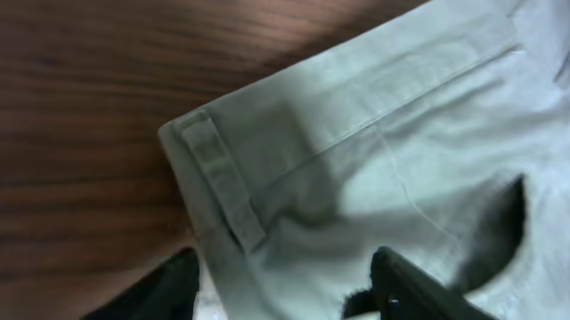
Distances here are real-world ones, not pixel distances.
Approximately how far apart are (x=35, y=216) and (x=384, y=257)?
10.9cm

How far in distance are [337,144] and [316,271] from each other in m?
0.060

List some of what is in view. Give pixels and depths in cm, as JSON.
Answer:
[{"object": "khaki cloth", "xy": [401, 116], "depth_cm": 15.9}]

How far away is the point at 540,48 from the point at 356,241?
0.731ft

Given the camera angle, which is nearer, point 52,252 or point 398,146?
point 52,252

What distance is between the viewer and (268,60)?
126 mm

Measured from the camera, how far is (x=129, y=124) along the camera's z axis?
10.2 centimetres

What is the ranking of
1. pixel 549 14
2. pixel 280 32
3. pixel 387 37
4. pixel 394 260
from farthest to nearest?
1. pixel 549 14
2. pixel 387 37
3. pixel 280 32
4. pixel 394 260

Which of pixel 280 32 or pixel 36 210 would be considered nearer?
pixel 36 210

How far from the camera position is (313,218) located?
13.4cm

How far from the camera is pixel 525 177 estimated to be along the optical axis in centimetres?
21.8

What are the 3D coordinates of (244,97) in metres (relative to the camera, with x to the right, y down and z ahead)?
(-0.018, -0.026, 0.120)

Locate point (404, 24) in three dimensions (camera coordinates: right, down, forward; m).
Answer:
(0.065, -0.075, 0.157)

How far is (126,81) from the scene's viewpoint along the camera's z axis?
0.335 ft

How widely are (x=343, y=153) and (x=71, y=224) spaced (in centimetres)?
11.2

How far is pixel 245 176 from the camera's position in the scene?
119 millimetres

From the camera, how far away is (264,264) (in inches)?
4.80

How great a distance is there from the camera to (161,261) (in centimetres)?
10.6
